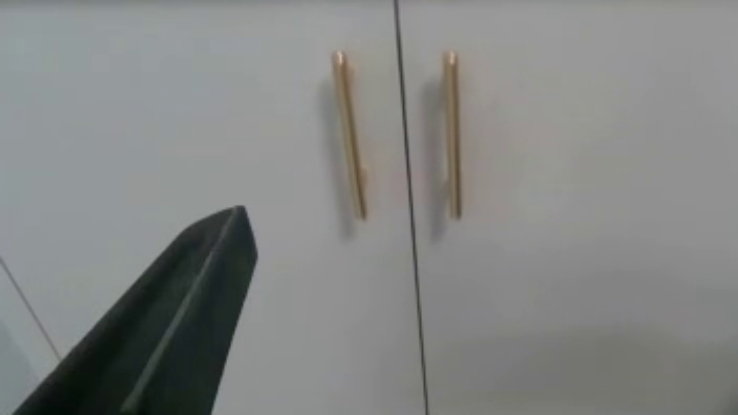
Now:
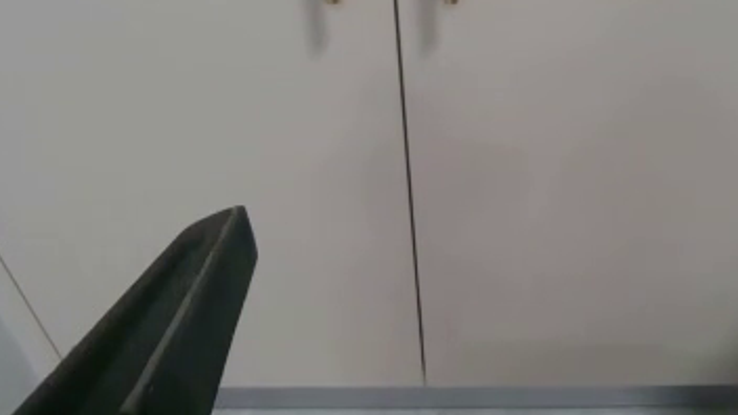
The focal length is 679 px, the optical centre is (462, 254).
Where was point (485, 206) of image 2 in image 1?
[483, 345]
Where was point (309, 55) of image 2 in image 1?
[340, 243]
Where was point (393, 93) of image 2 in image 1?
[408, 268]
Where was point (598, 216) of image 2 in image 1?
[579, 352]
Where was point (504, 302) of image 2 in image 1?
[500, 412]
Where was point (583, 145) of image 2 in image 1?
[565, 304]
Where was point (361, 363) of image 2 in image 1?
out of view
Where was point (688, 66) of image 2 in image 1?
[650, 250]
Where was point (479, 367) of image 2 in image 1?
out of view
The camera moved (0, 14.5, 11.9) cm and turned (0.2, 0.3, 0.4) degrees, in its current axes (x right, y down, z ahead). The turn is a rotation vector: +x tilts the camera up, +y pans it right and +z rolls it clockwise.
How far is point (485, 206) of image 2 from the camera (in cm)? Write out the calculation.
Same point in image 1: (483, 345)
Lens distortion: small
With the camera's turn undone = (483, 345) rotated by (-0.2, -0.3, -0.4) degrees = (480, 347)
Shift in y = 347 - 206 = 141 px
Pixels from centre = 347 - 254 = 93 px
Depth = (focal length · move down - pixels from centre · move ahead) / shift = (679 · 14.5 - 93 · 11.9) / 141 = (9845.5 - 1106.7) / 141 = 8738.8 / 141 = 62.0 cm
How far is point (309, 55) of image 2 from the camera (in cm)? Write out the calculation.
Same point in image 1: (340, 243)
Lens distortion: small
With the camera's turn undone = (340, 243) rotated by (-0.2, -0.3, -0.4) degrees = (336, 246)
Shift in y = 246 - 55 = 191 px
Pixels from centre = 246 - 254 = -8 px
Depth = (focal length · move down - pixels from centre · move ahead) / shift = (679 · 14.5 - (-8) · 11.9) / 191 = (9845.5 - (-95.2)) / 191 = 9940.7 / 191 = 52.0 cm
